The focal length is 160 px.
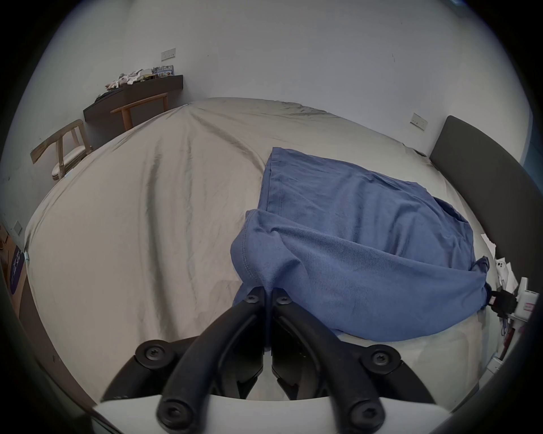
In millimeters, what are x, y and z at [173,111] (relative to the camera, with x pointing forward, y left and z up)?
(645, 536, 580)

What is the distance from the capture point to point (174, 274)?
14.3 cm

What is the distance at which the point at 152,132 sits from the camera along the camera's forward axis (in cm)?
41.4

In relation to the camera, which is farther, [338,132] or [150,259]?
[338,132]

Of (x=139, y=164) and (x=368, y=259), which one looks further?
(x=139, y=164)

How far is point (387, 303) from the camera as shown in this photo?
126 mm

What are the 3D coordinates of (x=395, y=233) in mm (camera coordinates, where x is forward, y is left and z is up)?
(212, -201, -26)

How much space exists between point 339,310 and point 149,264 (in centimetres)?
20.3

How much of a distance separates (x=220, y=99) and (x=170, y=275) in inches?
49.44

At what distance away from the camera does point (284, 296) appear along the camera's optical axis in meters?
0.09

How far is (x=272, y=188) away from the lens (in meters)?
0.24

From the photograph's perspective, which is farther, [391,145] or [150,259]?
[391,145]

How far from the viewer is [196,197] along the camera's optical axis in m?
0.22

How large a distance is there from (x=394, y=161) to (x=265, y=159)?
0.57 metres

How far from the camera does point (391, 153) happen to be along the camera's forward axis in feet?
1.93

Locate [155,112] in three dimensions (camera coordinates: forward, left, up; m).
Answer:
(0.811, 0.861, 0.779)

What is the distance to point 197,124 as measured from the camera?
463 millimetres

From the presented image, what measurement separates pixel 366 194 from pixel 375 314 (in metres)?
0.23

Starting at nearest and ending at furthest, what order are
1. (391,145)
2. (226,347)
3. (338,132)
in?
(226,347), (338,132), (391,145)

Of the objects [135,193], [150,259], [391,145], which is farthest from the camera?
[391,145]

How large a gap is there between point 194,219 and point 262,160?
0.628ft

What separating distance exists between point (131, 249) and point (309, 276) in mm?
209

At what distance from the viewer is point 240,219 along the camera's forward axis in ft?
0.67
